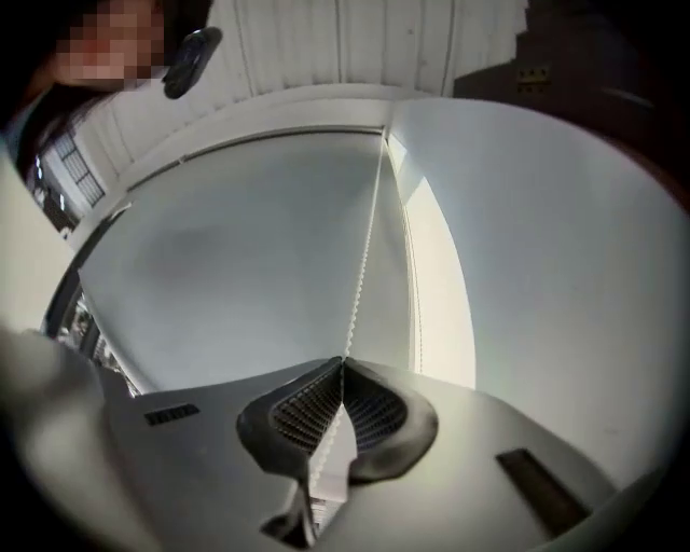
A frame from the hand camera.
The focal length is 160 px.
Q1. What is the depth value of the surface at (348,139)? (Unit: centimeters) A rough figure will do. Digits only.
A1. 78

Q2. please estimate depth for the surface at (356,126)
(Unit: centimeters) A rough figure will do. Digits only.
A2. 82

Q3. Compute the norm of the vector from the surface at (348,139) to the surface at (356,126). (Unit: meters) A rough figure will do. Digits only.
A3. 0.18

